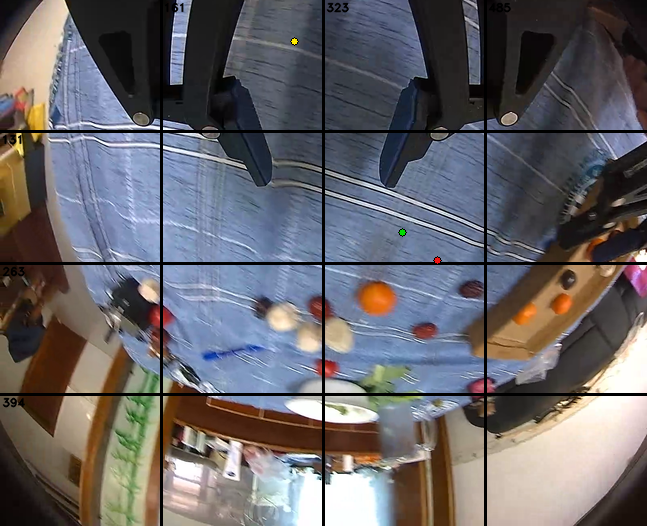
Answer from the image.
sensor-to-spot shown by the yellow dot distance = 11 cm.
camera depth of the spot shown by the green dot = 19 cm.
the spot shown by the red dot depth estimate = 21 cm.
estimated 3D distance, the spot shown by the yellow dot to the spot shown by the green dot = 16 cm.
